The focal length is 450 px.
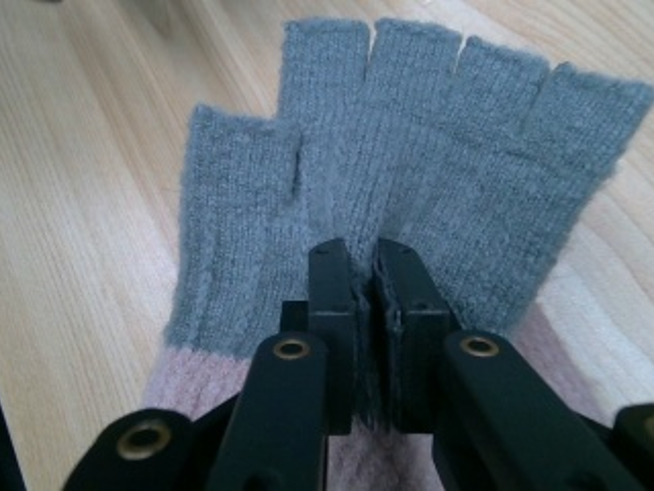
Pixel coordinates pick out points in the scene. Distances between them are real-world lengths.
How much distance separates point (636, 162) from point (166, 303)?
0.187 metres

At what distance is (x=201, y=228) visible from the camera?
0.394 ft

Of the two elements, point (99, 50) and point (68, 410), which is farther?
point (99, 50)

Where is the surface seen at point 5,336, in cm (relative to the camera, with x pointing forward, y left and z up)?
(17.4, 12.8, -3.6)

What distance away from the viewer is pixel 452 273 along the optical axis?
108 mm

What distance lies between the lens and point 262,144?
11.6 cm

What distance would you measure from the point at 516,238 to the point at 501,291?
13 mm

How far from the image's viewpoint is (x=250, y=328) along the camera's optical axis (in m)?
0.121

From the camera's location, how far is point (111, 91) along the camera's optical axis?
0.655ft

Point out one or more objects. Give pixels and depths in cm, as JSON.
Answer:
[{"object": "pink cuff", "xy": [184, 377], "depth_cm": 15.5}]

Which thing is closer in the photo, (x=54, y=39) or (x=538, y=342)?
(x=538, y=342)

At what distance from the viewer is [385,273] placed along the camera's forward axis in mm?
90

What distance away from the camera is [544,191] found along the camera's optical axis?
0.102 meters

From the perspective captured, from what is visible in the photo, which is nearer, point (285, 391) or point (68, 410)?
point (285, 391)

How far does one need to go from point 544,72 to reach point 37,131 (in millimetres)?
205

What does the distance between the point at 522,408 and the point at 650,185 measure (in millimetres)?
152

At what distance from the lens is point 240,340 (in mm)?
122

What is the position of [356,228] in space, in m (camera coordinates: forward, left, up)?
(0.110, -0.007, 0.004)
